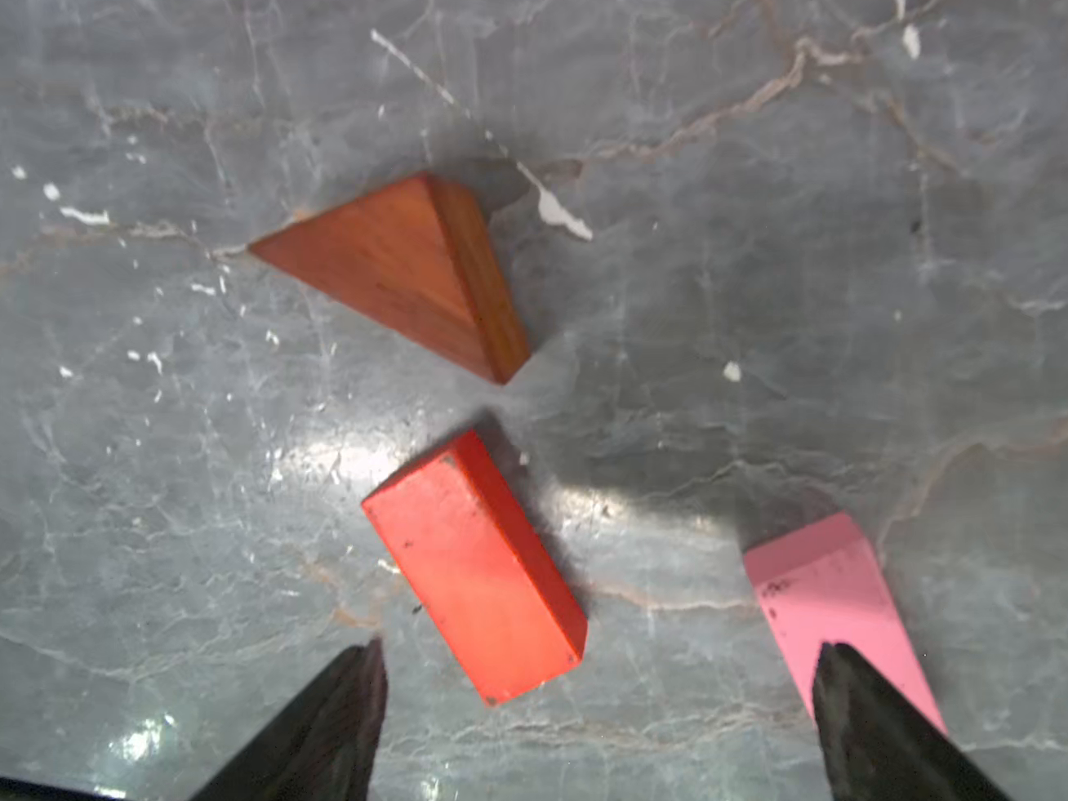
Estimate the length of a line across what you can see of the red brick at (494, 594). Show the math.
Actual span ≈ 6.2 cm
Opposite edges: (414, 461), (547, 681)
Apparent span = √((547 − 414)² + (681 − 461)²) = 257 px
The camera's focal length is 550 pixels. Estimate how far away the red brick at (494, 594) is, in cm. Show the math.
Depth = focal length × actual span ÷ apparent span = 550 × 6.2 ÷ 257 = 13.3 cm
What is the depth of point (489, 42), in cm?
12.7
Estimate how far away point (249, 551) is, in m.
0.157
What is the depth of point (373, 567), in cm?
15.5
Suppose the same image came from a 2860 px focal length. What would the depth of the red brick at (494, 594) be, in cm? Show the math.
Depth = focal length × actual span ÷ apparent span = 2860 × 6.2 ÷ 257 = 69.0 cm
